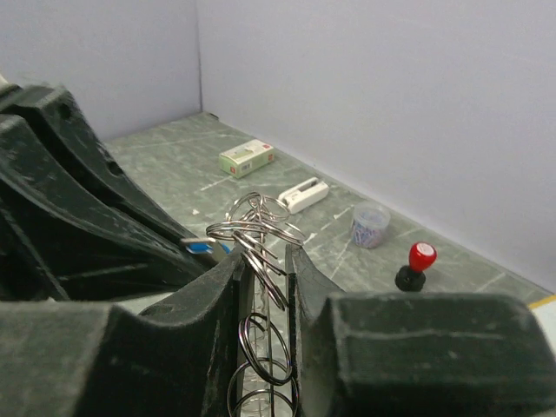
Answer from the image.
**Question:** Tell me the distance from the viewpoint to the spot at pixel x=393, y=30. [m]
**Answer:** 0.542 metres.

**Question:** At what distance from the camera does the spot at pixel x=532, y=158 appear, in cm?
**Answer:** 49.4 centimetres.

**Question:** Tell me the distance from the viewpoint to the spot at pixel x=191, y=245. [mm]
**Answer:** 178 millimetres.

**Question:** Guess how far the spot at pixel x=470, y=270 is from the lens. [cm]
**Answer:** 55.3 centimetres.

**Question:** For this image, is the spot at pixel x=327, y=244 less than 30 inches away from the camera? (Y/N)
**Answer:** Y.

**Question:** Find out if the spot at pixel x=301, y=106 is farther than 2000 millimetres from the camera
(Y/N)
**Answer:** N.

